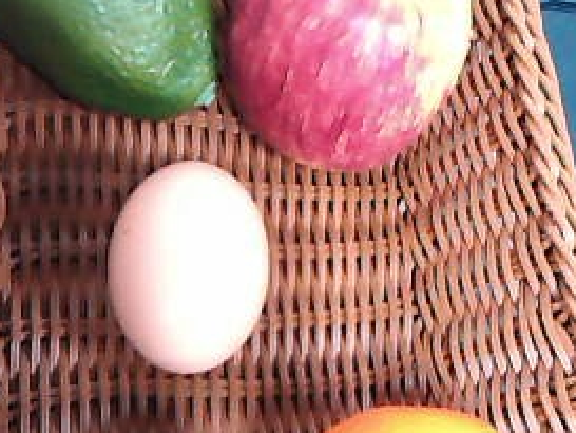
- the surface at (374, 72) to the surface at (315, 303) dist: 8 cm
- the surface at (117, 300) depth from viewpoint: 26 cm
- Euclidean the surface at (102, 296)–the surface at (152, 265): 4 cm
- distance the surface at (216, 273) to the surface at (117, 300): 3 cm
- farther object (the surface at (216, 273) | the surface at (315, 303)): the surface at (315, 303)
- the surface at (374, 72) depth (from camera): 27 cm
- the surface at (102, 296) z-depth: 28 cm
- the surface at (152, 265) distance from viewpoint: 25 cm
